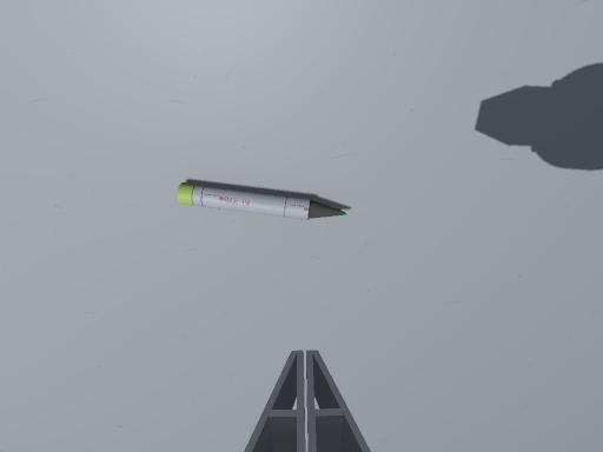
> As seen in the photo, which lies farther from the camera: the point at column 181, row 31 or the point at column 286, row 256? Reply in plain English.
Between the point at column 181, row 31 and the point at column 286, row 256, the one lying at greater depth is the point at column 286, row 256.
> If I drew a straight line from the marker @ column 253, row 201 to the point at column 181, row 31, how long would it be? Reply in plain English.
distance from the marker @ column 253, row 201 to the point at column 181, row 31 is roughly 12cm
> Work out how far the marker @ column 253, row 201 is from the camera's viewpoint. Reply in plain English.
From the viewpoint of this photo, the marker @ column 253, row 201 is 30cm away.
> For this image, determine the depth of the point at column 105, row 237. Reply in plain English.
The point at column 105, row 237 lies at roughly 36cm from the camera.
> What's the length of the vector from the point at column 105, row 237 to the point at column 286, row 256? Reply in plain English.
Straight-line distance, the point at column 105, row 237 to the point at column 286, row 256: 16cm.
> Looking at this photo, what's the depth of the point at column 1, row 32? Reply in plain English.
The distance from the camera to the point at column 1, row 32 comes out to 27cm.
